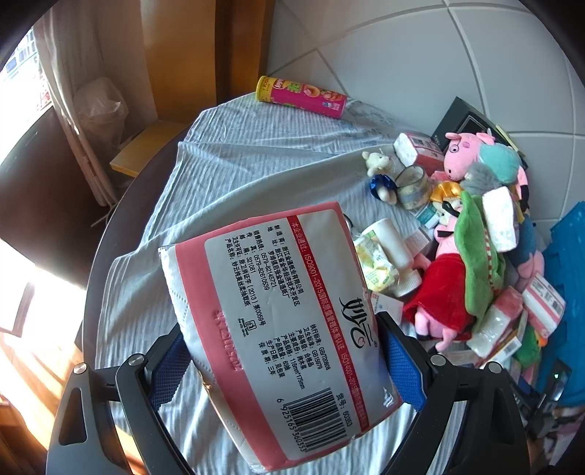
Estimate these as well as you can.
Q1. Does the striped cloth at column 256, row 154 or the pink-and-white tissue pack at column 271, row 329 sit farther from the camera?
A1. striped cloth

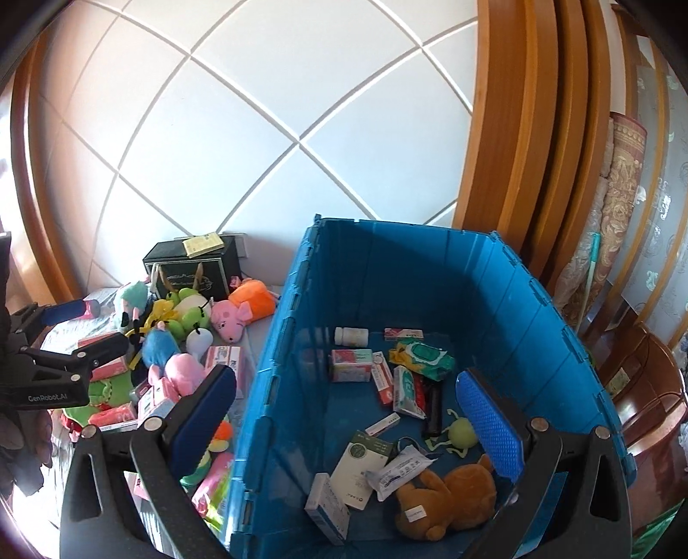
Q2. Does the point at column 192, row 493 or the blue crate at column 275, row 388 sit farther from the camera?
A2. point at column 192, row 493

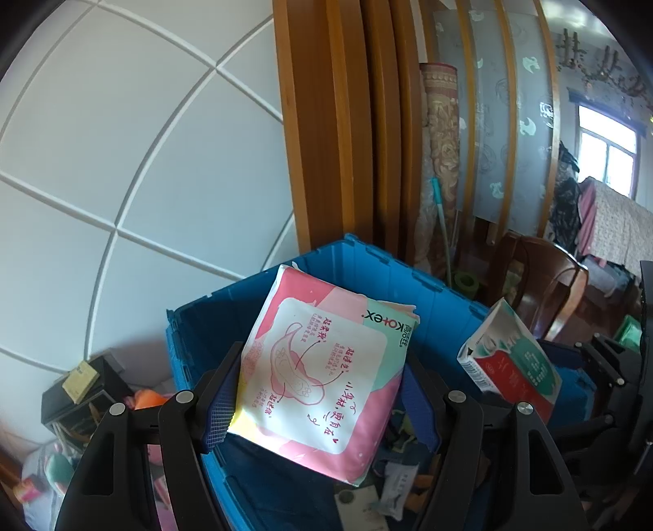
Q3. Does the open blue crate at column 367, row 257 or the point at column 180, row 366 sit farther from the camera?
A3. open blue crate at column 367, row 257

